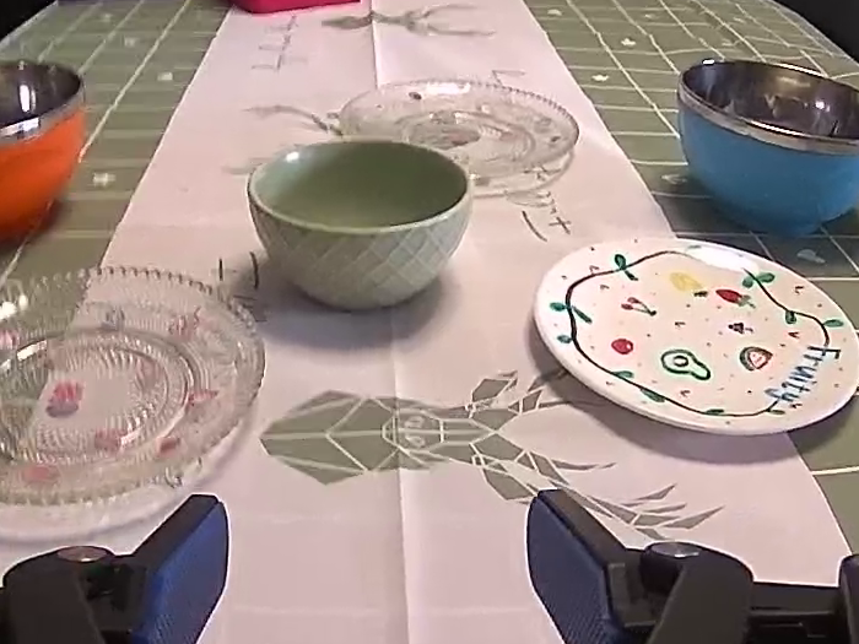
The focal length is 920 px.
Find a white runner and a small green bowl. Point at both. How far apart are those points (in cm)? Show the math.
White runner: pixel (381, 624), depth ~ 25.9 cm
Small green bowl: pixel (387, 237), depth ~ 35.6 cm
Gap across the image ~ 12.0 cm
Depth gap = 35.6 - 25.9 = 9.7 cm
Straight-line distance = sqrt(gap across the image**2 + depth gap**2) = sqrt(12.0**2 + 9.7**2) = 15.4 cm
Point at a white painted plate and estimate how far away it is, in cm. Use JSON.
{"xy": [708, 336], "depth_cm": 37.6}
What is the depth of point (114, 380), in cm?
35.4
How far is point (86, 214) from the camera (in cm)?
48.1
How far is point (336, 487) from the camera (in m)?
0.308
